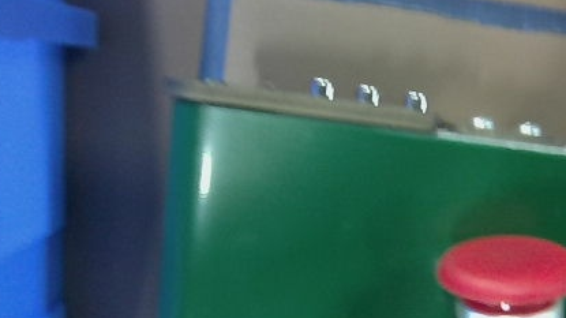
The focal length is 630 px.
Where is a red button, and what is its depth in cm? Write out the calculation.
Location: (524, 273)
Endpoints: (511, 236), (511, 311)
Span in the image = 311 − 236 = 75 px
True span ≈ 2.2 cm
Distance from the camera = focal length × true span ÷ span in the image = 630 × 2.2 ÷ 75 = 18.5 cm
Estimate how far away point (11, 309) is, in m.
0.216
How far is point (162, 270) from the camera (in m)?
0.195
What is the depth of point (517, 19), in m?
0.248
